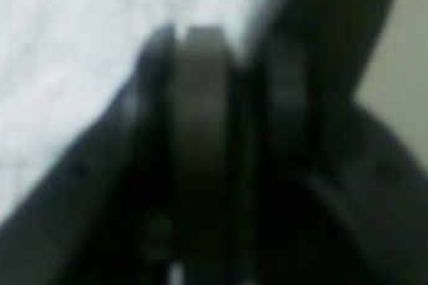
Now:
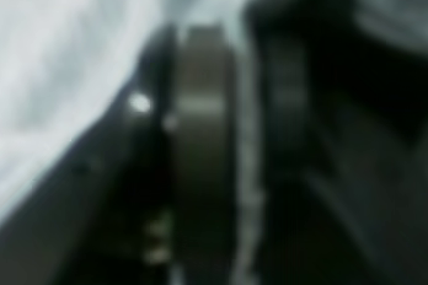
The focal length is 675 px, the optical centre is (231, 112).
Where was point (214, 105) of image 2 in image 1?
moved
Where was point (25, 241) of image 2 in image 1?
on the gripper
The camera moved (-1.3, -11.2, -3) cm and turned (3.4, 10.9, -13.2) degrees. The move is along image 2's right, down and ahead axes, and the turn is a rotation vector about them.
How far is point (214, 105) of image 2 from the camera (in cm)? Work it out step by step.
In image 1: it moved, so can't triangulate
Estimated depth ≈ 9.1 cm
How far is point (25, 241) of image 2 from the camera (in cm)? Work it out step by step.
In image 1: it moves with the camera, so can't triangulate
Estimated depth ≈ 7.3 cm
